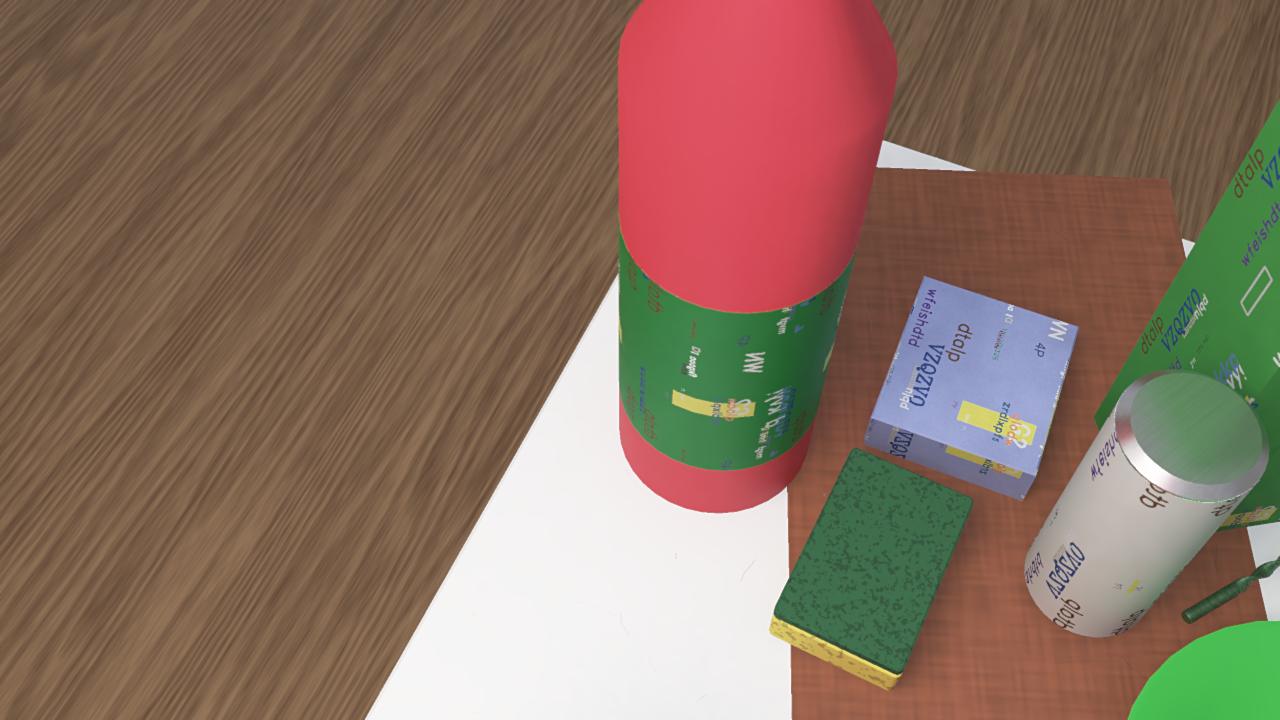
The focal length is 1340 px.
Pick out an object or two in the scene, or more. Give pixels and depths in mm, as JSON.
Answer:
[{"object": "can", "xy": [1144, 500], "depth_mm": 467}, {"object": "sponge", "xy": [871, 568], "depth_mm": 552}]

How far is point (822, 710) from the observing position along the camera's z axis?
21.47 inches

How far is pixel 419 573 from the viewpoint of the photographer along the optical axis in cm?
141.2

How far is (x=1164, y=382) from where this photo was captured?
0.47 meters

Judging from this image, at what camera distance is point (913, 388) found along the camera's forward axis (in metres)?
0.60

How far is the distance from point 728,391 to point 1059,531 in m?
0.14

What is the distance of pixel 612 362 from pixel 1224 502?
283 mm

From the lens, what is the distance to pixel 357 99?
1.78m

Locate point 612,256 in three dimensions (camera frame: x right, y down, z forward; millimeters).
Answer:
(-34, -127, 1644)

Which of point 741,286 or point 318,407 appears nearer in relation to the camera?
point 741,286

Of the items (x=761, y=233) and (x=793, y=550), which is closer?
(x=761, y=233)

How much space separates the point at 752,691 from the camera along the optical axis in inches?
21.65

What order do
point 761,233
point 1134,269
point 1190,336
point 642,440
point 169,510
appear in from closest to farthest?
point 761,233
point 1190,336
point 642,440
point 1134,269
point 169,510

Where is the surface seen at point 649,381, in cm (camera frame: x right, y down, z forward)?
(0.4, 0.8, 52.6)

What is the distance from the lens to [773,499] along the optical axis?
1.962 feet

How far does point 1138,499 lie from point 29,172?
62.49 inches

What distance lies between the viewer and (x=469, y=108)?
177.5 centimetres

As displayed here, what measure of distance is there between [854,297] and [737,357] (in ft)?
0.62
